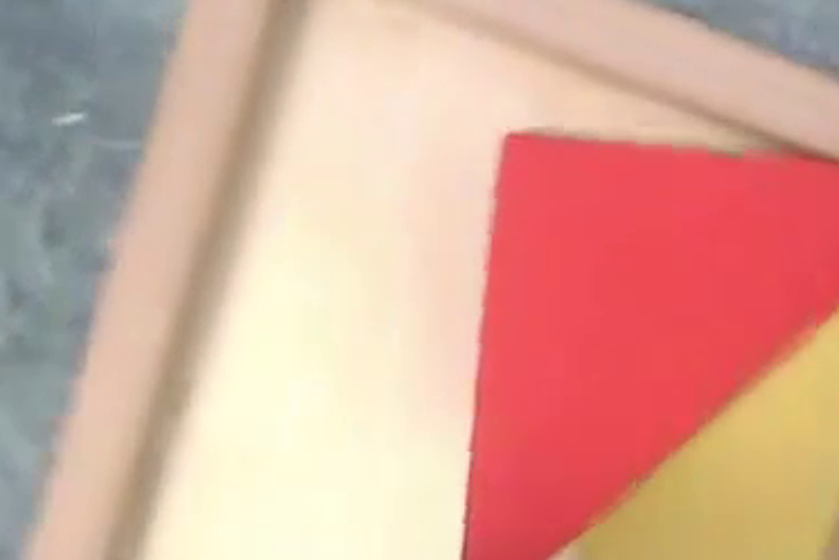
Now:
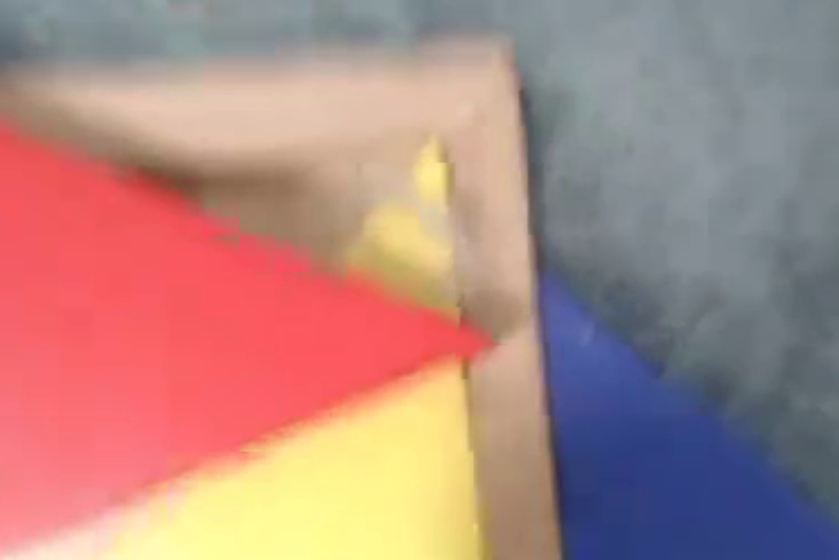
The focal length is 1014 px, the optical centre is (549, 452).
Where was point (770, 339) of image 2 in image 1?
out of view
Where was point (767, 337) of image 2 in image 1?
out of view
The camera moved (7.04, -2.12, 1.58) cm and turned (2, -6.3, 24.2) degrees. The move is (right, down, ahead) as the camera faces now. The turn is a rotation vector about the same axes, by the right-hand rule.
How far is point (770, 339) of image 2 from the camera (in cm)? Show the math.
Match in image 1: out of view, so can't triangulate
Depth ≈ 14.1 cm
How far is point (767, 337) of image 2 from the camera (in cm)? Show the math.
Match in image 1: out of view, so can't triangulate
Depth ≈ 14.1 cm
